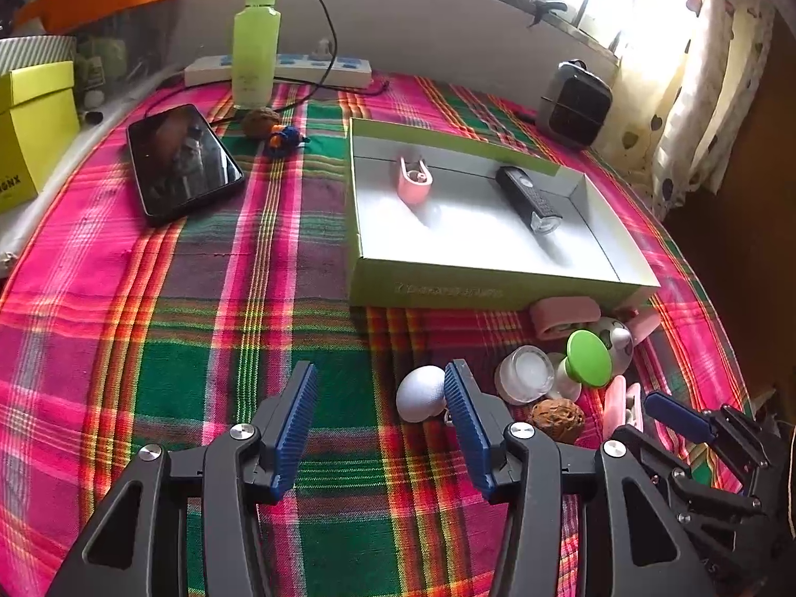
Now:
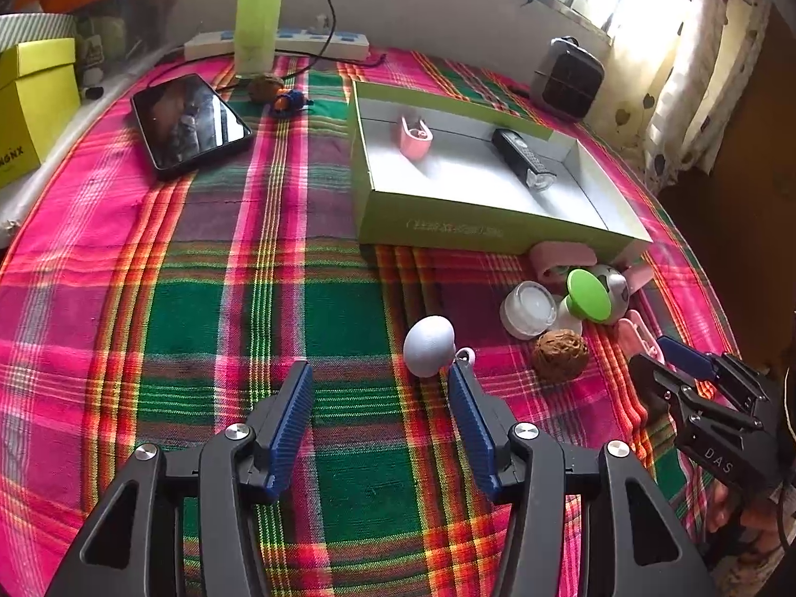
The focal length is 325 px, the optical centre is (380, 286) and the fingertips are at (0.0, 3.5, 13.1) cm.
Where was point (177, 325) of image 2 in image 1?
[165, 388]
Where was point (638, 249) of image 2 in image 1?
[646, 293]
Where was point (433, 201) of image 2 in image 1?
[425, 265]
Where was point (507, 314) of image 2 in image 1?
[502, 381]
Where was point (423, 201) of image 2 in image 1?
[414, 266]
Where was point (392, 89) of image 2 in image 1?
[391, 125]
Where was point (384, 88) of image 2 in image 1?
[382, 124]
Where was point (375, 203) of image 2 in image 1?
[364, 269]
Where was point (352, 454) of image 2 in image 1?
[335, 523]
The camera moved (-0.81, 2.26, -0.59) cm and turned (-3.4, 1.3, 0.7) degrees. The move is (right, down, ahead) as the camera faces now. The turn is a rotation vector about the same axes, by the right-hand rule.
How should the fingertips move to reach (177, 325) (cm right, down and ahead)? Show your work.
Same point in image 1: (165, 388)
Lens distortion: too large to triangulate
Depth by eye ≈ 12.3 cm
Right of the camera ≈ -9.0 cm
Down from the camera ≈ 1.8 cm
Offset = (right, down, depth) − fingertips = (-9.0, 1.8, 12.3) − (0.0, 3.5, 13.1) = (-9.0, -1.7, -0.8) cm
Between the fingers? no
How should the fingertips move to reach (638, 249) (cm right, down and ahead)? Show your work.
Same point in image 1: (646, 293)
Lens distortion: too large to triangulate
Depth by eye ≈ 19.9 cm
Right of the camera ≈ 20.9 cm
Down from the camera ≈ -2.9 cm
Offset = (right, down, depth) − fingertips = (20.9, -2.9, 19.9) − (0.0, 3.5, 13.1) = (20.9, -6.4, 6.8) cm
Between the fingers? no
